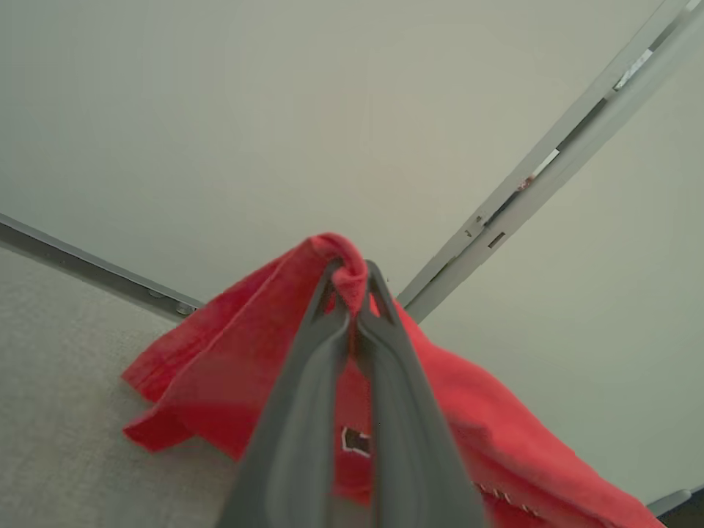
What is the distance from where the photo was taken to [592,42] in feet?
1.488

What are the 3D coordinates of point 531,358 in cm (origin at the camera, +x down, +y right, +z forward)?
(19.4, 36.9, 74.8)

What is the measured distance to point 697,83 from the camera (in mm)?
484

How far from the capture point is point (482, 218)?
1.955 feet

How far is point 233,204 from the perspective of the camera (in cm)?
57.9

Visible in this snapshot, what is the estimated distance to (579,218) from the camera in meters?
0.595

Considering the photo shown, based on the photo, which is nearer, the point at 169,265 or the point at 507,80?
the point at 507,80

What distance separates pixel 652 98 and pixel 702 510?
3.898 feet

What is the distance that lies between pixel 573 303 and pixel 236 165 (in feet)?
2.126

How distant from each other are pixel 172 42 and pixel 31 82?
23.0 cm

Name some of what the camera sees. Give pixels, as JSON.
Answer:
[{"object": "small white-edged label", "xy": [356, 441]}, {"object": "red garment", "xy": [215, 367]}]

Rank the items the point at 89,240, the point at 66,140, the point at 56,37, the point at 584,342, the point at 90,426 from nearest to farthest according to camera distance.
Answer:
1. the point at 90,426
2. the point at 56,37
3. the point at 66,140
4. the point at 89,240
5. the point at 584,342

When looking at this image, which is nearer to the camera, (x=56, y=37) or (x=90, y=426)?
(x=90, y=426)

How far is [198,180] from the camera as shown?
55.6cm

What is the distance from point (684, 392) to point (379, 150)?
850 mm

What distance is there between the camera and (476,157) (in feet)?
1.767

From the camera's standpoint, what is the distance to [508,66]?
0.470 metres

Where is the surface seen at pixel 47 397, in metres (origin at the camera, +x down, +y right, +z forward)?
(0.077, -0.175, 0.195)
